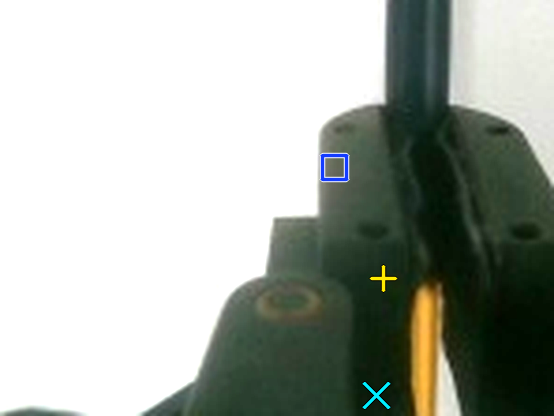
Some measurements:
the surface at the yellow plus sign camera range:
77 mm.
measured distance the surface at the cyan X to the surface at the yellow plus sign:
11 mm.
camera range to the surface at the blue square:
89 mm.
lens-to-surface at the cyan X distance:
79 mm.
